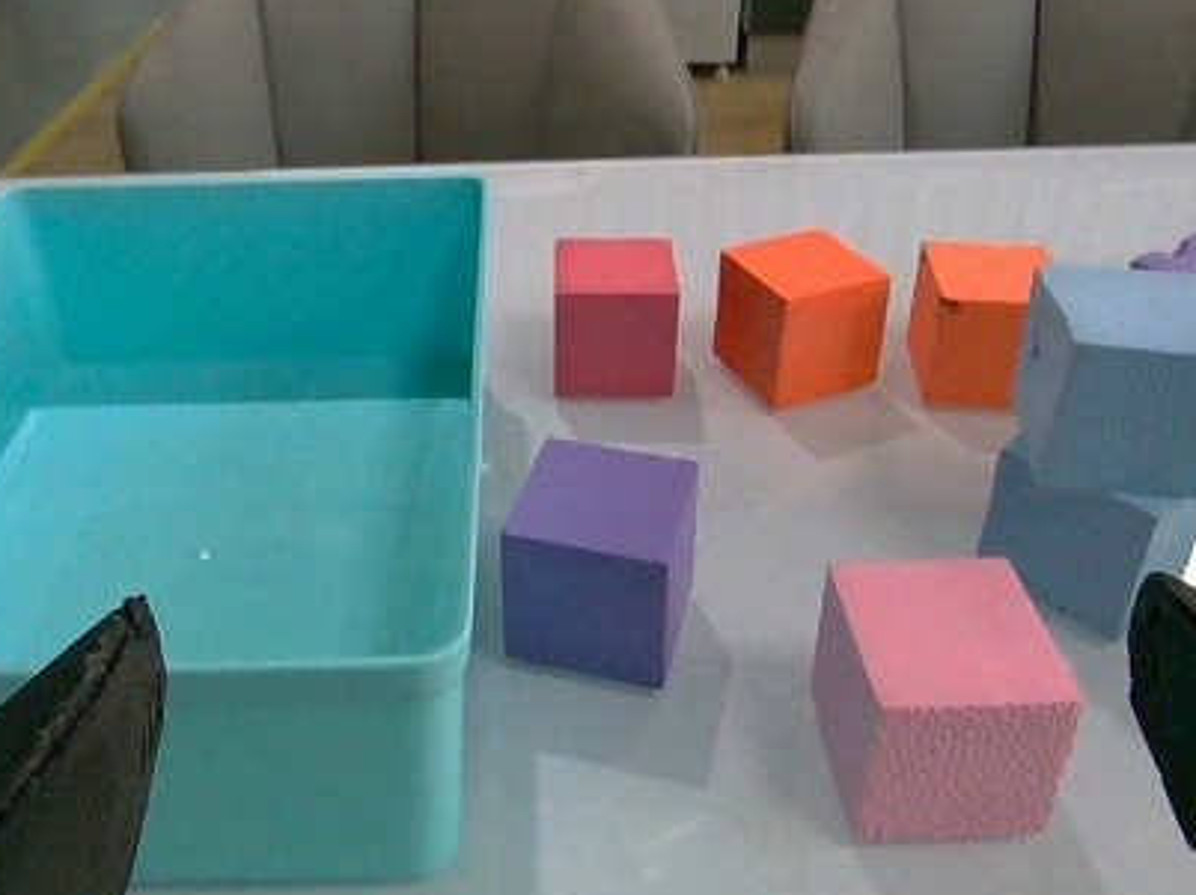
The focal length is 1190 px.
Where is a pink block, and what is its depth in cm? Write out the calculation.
Location: (944, 697)
Endpoints: (947, 560), (947, 839)
Apparent span = 839 - 560 = 279 px
Real span ≈ 8.5 cm
Depth = focal length * real span / apparent span = 1190 * 8.5 / 279 = 36.3 cm
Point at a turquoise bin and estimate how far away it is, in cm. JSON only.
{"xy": [31, 634], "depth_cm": 45.0}
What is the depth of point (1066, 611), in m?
0.443
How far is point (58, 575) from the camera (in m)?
0.478
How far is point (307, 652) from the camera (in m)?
0.439
